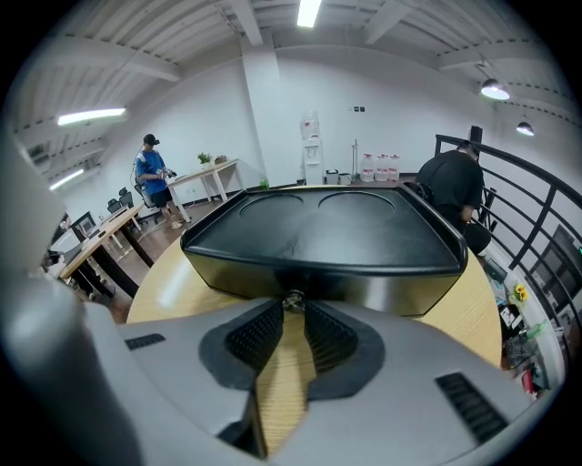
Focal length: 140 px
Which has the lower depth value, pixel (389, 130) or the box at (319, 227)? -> The box at (319, 227)
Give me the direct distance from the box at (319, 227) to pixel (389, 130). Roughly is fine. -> Approx. 10ft
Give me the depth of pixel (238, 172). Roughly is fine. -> Approx. 8ft
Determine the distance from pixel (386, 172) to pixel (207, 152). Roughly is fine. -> Approx. 11ft
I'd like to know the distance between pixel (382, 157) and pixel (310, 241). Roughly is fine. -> Approx. 10ft
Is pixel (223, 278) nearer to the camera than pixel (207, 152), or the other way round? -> Pixel (223, 278)
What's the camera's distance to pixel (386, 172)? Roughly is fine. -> Approx. 7ft
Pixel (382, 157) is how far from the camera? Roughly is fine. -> Approx. 7ft
